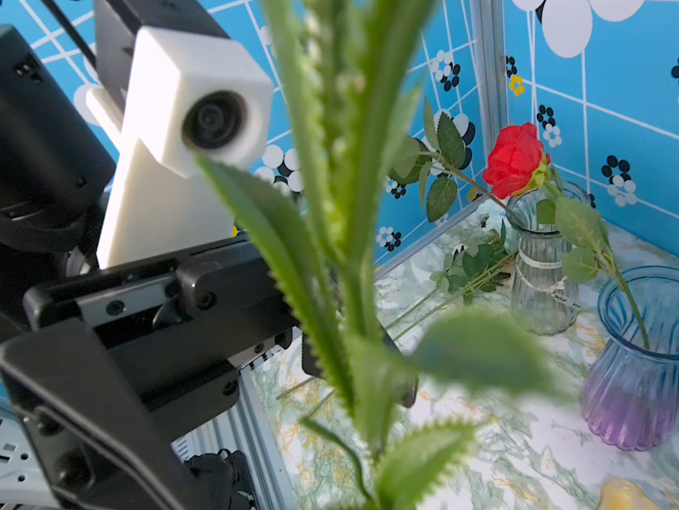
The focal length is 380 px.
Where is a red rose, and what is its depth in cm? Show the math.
Location: (514, 159)
Opposite edges: (492, 151), (535, 170)
Span in pixels = sqrt((535 - 492)^2 + (170 - 151)^2) = 47 px
Physical span: about 5.0 cm
Depth = focal length * physical span / span in pixels = 380 * 5.0 / 47 = 40.4 cm
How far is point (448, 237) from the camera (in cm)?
80.6
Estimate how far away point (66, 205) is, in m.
0.17
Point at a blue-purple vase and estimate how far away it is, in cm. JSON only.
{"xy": [648, 357], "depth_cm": 34.8}
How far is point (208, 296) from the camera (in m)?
0.16
